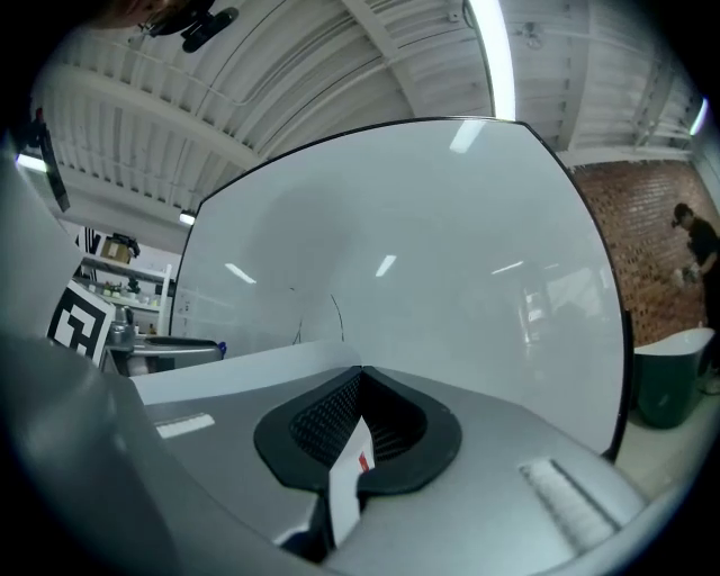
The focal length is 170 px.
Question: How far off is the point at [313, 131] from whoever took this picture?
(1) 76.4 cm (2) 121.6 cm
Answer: 2

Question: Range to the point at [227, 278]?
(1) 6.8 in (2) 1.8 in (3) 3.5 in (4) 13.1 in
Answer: 4

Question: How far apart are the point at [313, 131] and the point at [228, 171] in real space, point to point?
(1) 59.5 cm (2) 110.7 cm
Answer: 2

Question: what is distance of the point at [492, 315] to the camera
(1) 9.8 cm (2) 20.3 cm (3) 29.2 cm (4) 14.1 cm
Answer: 2

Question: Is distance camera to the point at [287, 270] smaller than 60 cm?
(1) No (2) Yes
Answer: 2

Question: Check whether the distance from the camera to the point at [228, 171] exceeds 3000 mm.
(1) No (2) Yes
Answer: 1

